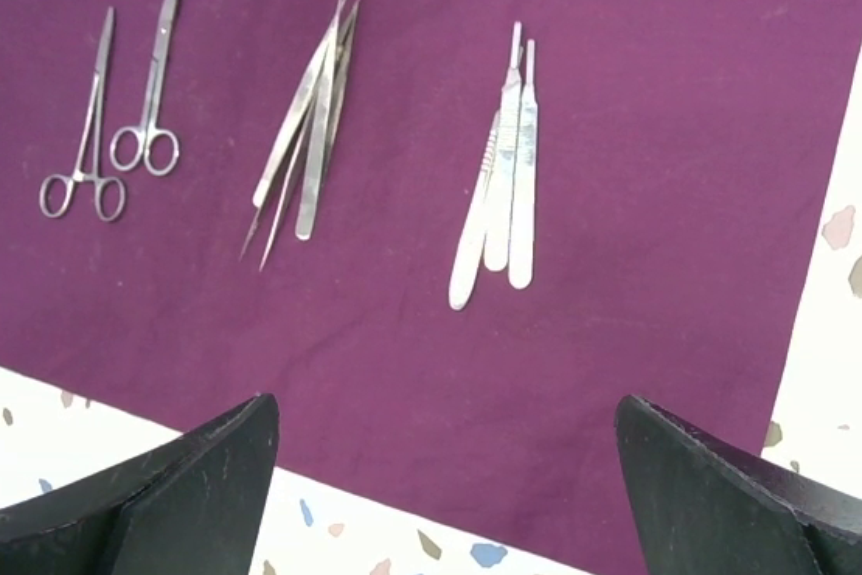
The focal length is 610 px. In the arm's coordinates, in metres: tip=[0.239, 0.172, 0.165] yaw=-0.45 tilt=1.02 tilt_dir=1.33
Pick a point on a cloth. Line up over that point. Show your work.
Cloth: at (693, 80)
Going straight down, the gripper lands at: (552, 409)
Error right in the image: about 0.070 m
Error up in the image: about 0.152 m
Image right, in the arm's axes = (cos(yaw), sin(yaw)) = (cos(-0.45), sin(-0.45)) = (0.900, -0.435)
Image up, in the arm's axes = (-sin(yaw), cos(yaw)) = (0.435, 0.900)
Move = error right * image right + error up * image up = 0.070 * (0.900, -0.435) + 0.152 * (0.435, 0.900) = (0.129, 0.106) m
New position = tip + move = (0.239, 0.172) + (0.129, 0.106) = (0.368, 0.278) m
Length of the move = sqrt(0.129^2 + 0.106^2) = 0.167 m
Lined up to begin with (within 0.02 m)? 0.167 >= 0.02, so no
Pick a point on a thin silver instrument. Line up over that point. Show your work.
Thin silver instrument: at (95, 103)
Going straight down, the gripper lands at: (552, 409)
Error right in the image: about -0.292 m
Error up in the image: about 0.197 m
Image right, in the arm's axes = (cos(yaw), sin(yaw)) = (cos(-0.45), sin(-0.45)) = (0.900, -0.435)
Image up, in the arm's axes = (-sin(yaw), cos(yaw)) = (0.435, 0.900)
Move = error right * image right + error up * image up = -0.292 * (0.900, -0.435) + 0.197 * (0.435, 0.900) = (-0.177, 0.304) m
New position = tip + move = (0.239, 0.172) + (-0.177, 0.304) = (0.062, 0.476) m
Length of the move = sqrt((-0.177)^2 + 0.304^2) = 0.352 m
Lined up to begin with (within 0.02 m)? 0.352 >= 0.02, so no
